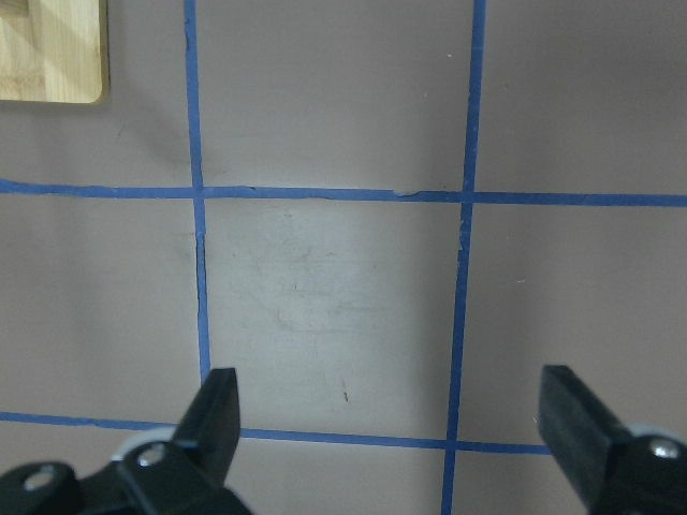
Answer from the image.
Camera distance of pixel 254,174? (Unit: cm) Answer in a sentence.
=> The distance from the camera to pixel 254,174 is 44.4 centimetres.
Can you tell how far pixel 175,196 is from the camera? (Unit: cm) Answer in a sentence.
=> The picture puts pixel 175,196 at a depth of 45.4 centimetres.
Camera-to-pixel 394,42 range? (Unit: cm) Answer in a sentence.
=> From the viewpoint of this photo, pixel 394,42 is 41.3 centimetres away.
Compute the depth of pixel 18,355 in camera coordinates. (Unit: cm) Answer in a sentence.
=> The depth of pixel 18,355 is 49.8 centimetres.
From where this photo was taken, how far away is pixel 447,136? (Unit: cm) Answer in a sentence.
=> The range from the camera to pixel 447,136 is 42.5 centimetres.
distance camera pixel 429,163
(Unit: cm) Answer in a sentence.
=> The distance between the camera and pixel 429,163 comes out to 43.0 centimetres.
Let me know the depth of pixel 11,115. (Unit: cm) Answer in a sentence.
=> In camera coordinates, pixel 11,115 has a depth of 45.0 centimetres.
